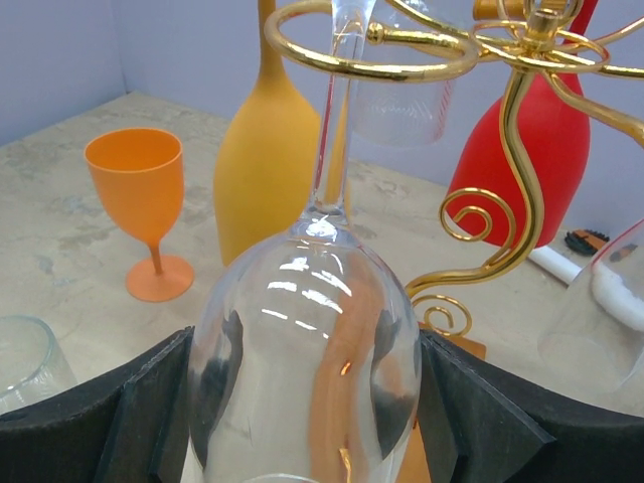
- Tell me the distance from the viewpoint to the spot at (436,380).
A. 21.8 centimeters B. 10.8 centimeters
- B.
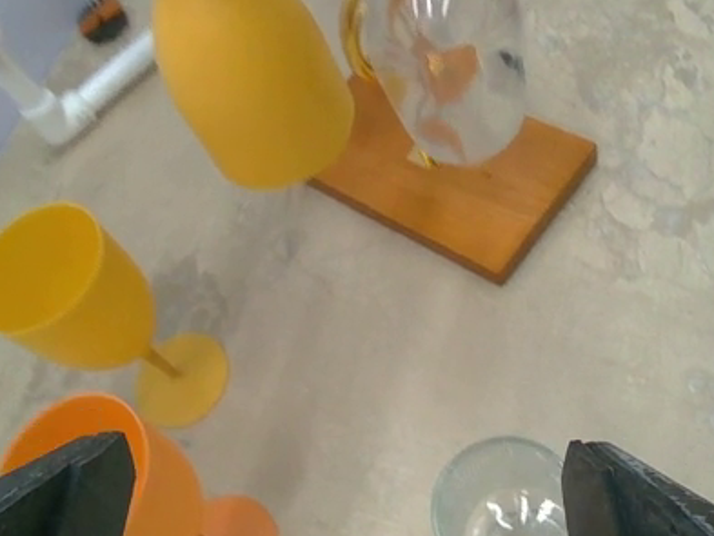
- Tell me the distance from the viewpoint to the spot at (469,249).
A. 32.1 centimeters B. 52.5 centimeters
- B.
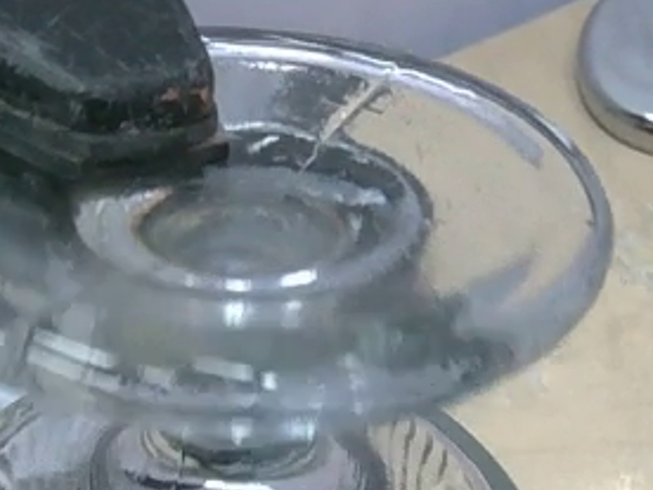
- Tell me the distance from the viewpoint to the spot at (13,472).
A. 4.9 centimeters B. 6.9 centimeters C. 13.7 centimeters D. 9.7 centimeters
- D.
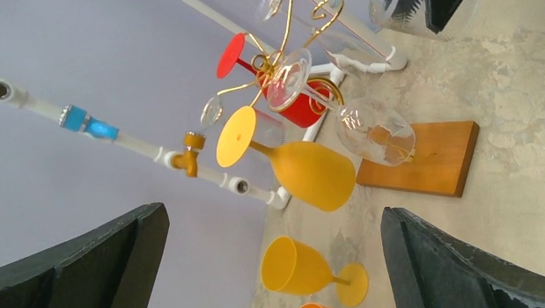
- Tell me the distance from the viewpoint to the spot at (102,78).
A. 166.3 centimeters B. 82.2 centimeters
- B.
